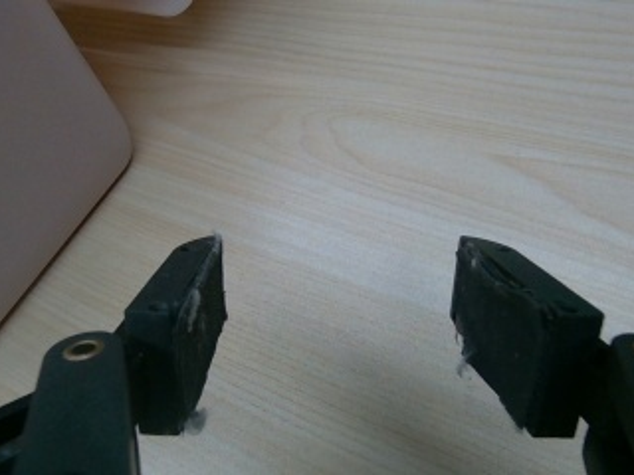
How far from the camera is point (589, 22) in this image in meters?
0.202

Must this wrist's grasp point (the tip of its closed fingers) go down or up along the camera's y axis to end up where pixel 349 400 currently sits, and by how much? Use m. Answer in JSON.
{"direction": "down", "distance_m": 0.043}

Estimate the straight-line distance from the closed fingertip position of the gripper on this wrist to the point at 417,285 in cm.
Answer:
4.6

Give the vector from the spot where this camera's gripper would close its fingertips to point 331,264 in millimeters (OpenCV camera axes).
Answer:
(1, 3, 43)

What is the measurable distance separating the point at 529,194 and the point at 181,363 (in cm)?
13.9

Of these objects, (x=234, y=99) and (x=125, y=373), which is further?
(x=234, y=99)

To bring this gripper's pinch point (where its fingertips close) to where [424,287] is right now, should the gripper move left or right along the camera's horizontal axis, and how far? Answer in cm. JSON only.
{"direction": "right", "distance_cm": 3.2}

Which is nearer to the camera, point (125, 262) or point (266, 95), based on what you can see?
point (125, 262)

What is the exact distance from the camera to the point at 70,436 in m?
0.049

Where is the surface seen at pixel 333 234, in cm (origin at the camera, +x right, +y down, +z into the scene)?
(0.6, -0.1, 16.2)

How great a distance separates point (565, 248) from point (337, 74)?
126 millimetres

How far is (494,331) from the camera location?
0.082m

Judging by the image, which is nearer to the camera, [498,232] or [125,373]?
[125,373]

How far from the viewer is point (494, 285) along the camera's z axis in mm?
82

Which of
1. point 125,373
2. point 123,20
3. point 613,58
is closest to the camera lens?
point 125,373

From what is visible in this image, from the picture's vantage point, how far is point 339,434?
12.7 cm

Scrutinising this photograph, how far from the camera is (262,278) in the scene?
0.157 meters

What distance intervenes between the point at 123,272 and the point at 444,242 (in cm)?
12.2

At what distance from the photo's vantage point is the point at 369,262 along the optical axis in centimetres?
15.4

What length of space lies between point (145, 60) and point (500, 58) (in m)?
0.185

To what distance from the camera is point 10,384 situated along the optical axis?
0.148 metres

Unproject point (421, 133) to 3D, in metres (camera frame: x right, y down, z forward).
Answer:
(0.043, -0.043, 0.182)

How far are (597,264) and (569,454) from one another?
62 mm

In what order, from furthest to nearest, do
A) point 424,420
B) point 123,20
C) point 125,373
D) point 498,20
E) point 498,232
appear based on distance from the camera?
point 123,20 > point 498,20 > point 498,232 > point 424,420 > point 125,373

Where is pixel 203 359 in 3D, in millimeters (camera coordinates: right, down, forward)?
(-22, 24, 82)

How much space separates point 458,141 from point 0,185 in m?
0.170

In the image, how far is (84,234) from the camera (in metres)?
0.179
